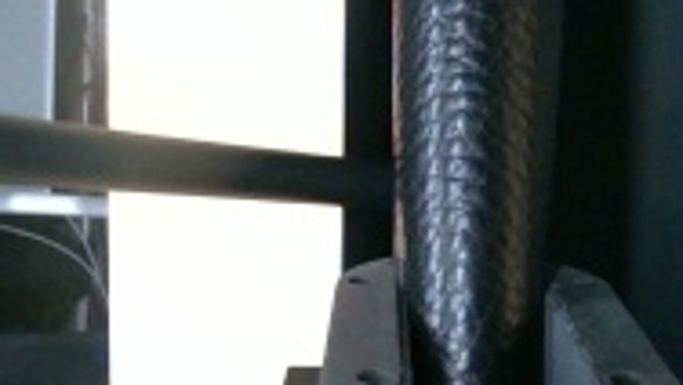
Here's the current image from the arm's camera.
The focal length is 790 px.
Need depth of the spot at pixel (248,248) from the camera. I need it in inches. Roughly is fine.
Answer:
About 11in from the camera.
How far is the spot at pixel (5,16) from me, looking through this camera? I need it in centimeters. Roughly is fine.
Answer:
Roughly 133cm.
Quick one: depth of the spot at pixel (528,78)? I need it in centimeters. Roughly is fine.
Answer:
Estimated at 10cm.
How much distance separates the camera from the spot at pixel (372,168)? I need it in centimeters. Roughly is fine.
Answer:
Around 18cm.
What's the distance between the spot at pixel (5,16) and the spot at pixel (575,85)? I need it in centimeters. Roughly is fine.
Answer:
approx 132cm
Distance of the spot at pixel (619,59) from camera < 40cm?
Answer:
yes
